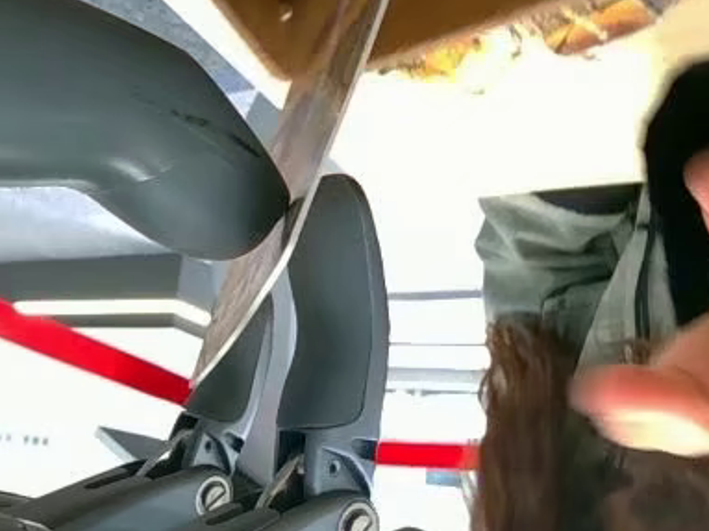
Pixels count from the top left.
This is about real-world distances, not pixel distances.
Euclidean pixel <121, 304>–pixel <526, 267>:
236.9 cm
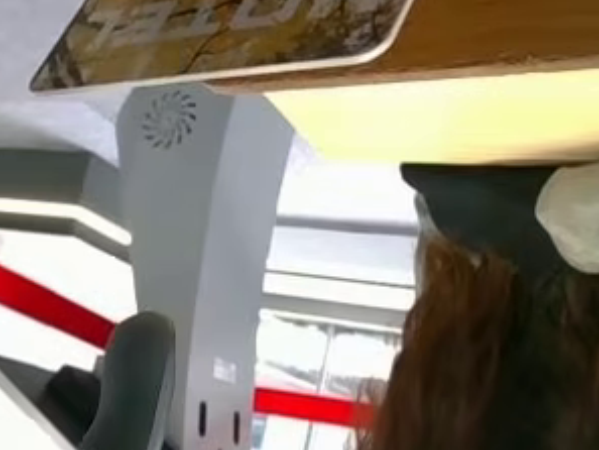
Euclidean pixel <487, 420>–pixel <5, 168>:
251.0 cm
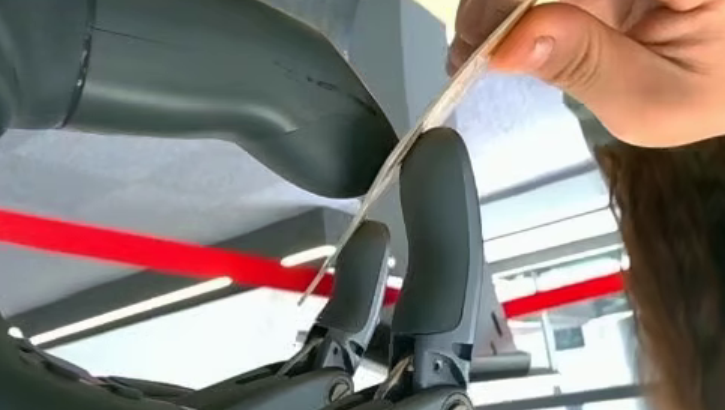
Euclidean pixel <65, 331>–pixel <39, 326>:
25.0 cm
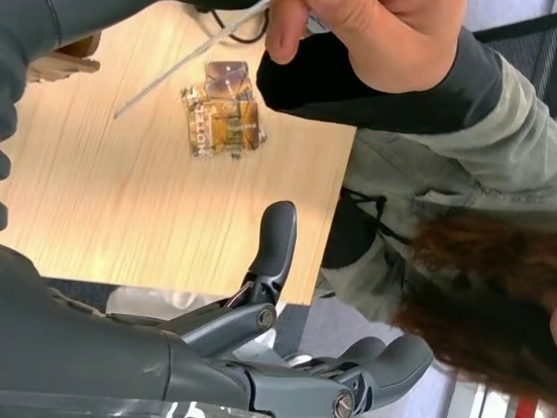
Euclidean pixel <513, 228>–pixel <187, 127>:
42.7 cm
